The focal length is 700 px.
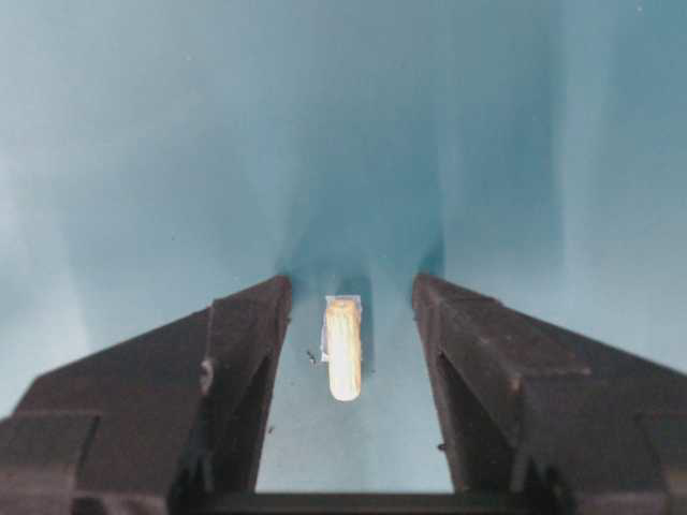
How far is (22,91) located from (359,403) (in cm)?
10.7

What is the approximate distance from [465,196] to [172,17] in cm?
7.5

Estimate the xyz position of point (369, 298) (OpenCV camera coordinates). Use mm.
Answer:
(7, 8, 166)

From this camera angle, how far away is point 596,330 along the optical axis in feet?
0.56

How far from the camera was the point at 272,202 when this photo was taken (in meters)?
0.16

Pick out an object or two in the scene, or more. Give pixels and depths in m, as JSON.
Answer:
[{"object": "rod", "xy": [344, 350], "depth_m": 0.169}]

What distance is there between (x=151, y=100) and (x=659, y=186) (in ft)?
0.38

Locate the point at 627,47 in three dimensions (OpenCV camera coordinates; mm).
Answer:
(62, -47, 150)

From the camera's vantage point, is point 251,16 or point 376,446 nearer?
point 251,16

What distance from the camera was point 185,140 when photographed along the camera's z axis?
15.6 cm

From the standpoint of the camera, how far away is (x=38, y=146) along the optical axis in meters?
0.16

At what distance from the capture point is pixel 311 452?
0.589 ft

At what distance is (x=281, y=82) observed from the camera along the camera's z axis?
15.2cm

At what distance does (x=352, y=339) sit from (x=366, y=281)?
15 millimetres

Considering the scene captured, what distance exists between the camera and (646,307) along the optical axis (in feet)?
0.55

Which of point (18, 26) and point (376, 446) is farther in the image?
point (376, 446)

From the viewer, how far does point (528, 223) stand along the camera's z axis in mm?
163
